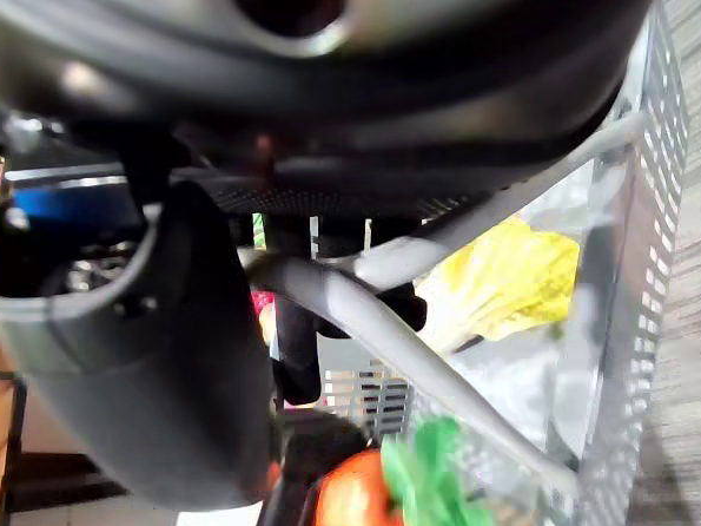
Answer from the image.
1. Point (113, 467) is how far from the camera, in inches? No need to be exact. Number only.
3
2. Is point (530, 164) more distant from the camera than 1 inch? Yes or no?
yes
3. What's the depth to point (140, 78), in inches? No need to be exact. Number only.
2
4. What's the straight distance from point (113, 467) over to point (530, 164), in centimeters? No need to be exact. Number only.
10
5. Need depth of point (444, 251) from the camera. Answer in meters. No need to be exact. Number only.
0.09
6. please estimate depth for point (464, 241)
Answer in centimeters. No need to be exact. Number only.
9
